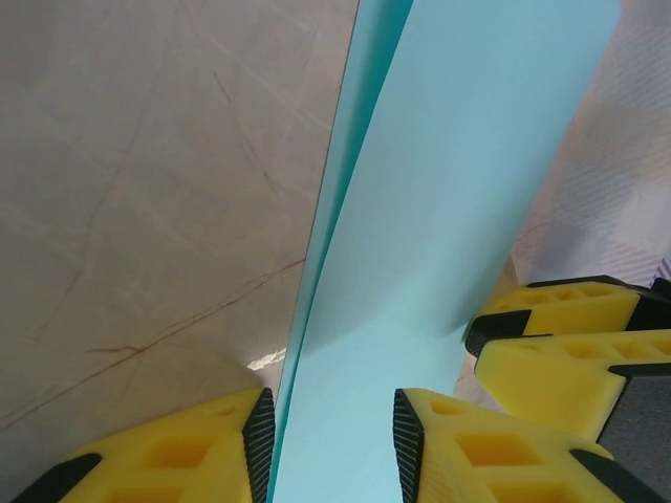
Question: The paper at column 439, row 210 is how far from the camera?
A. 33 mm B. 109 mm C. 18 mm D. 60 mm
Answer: B

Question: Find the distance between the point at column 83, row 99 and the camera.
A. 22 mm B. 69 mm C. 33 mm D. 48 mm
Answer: D

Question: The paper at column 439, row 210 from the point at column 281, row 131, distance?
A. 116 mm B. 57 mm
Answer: B

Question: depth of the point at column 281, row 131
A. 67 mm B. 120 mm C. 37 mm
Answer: A

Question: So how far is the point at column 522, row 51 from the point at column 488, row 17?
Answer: 20 mm

